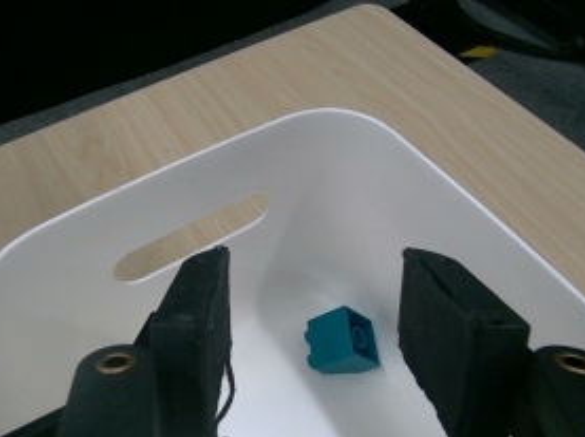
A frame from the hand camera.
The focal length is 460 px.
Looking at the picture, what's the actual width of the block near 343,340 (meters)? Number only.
0.04
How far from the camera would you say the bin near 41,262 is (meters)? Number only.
0.18
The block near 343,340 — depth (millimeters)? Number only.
267
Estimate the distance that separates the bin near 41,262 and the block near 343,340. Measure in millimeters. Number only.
165
